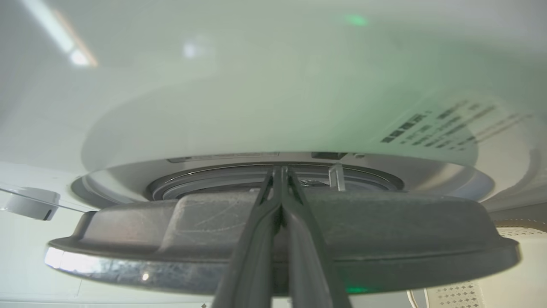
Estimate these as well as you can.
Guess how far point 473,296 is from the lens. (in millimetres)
360 mm
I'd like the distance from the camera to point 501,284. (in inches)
13 in
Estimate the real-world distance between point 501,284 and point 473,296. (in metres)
0.06 m
